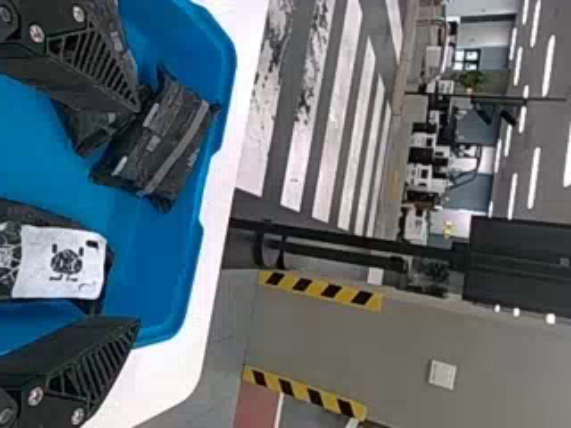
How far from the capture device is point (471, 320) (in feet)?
6.814

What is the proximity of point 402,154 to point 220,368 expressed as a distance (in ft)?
19.531

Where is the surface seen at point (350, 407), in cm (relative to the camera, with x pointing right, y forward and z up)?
(37.0, 221.8, -110.7)

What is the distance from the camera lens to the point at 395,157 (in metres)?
7.141

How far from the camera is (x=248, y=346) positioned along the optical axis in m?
2.475

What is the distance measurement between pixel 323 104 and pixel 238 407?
7.824 feet

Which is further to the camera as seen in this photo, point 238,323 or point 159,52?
point 238,323

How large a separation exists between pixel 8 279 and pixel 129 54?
0.646 feet

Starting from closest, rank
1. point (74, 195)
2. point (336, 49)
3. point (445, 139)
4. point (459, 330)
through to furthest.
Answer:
point (74, 195), point (459, 330), point (336, 49), point (445, 139)

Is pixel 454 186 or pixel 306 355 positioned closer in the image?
pixel 306 355

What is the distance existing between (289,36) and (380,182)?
438.2cm

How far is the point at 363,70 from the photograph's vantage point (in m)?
4.289

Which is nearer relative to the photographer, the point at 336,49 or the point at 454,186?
the point at 336,49

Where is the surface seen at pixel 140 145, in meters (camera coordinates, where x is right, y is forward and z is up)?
(-0.135, 0.356, 0.064)

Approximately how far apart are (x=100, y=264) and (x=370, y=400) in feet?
7.257

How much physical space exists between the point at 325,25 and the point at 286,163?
1200 mm

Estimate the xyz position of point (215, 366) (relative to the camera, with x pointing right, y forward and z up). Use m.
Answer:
(-0.394, 2.149, -0.850)

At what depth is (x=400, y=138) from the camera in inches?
280.42

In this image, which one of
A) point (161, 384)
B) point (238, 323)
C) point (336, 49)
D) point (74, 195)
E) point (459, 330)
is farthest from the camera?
point (336, 49)

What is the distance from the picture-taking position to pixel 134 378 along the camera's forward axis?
471 mm

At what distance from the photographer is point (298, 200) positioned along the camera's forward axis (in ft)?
9.919

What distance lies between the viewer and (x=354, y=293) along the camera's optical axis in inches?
90.66

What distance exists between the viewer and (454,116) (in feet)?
30.456
